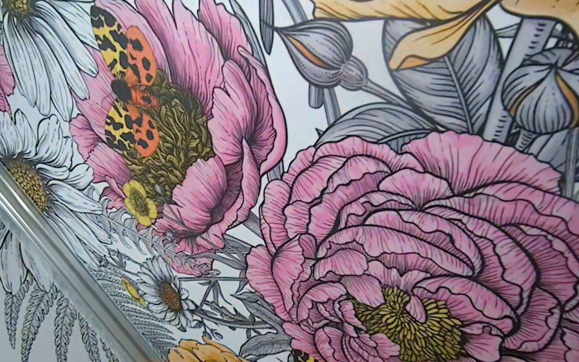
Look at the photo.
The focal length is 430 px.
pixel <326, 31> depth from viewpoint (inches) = 13
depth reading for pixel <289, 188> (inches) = 17
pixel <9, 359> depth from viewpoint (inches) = 23
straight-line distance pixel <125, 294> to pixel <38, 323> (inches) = 6
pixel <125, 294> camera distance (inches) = 26
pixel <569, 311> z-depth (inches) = 14
